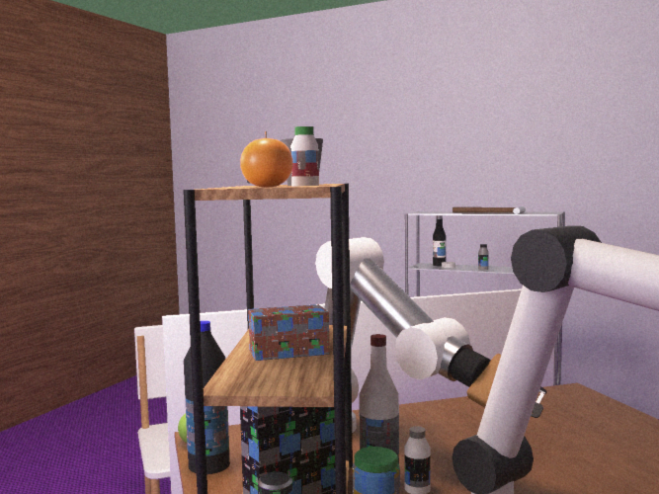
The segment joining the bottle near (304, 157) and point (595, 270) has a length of four hundred forty-six millimetres.
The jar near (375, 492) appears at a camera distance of one thousand thirty-nine millimetres.
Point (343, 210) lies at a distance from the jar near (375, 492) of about five hundred twenty-eight millimetres.
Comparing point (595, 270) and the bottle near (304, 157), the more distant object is the bottle near (304, 157).
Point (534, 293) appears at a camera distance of eight hundred ninety-one millimetres.
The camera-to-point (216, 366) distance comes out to one thousand two hundred eighty-five millimetres.
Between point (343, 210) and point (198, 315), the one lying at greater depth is point (343, 210).
